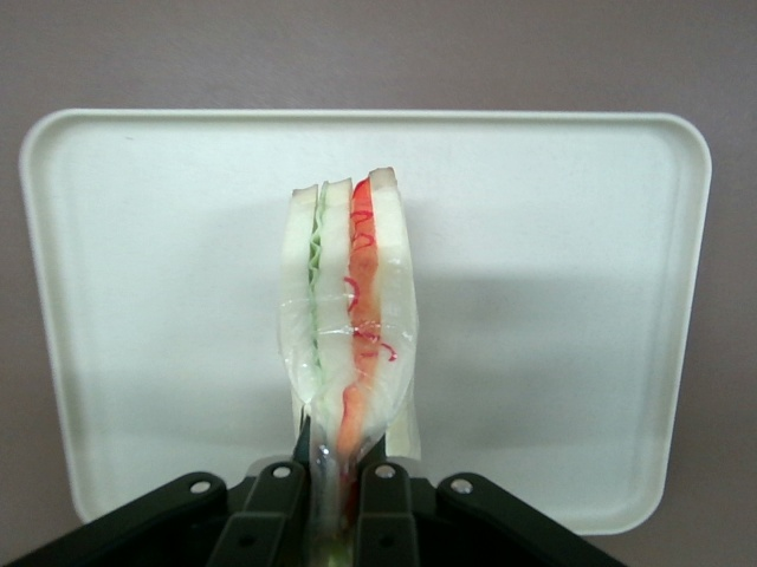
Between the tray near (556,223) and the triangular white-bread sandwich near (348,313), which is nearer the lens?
the triangular white-bread sandwich
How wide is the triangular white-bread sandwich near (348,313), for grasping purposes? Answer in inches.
1.8 in
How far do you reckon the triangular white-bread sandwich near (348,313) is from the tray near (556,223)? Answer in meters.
0.173 m
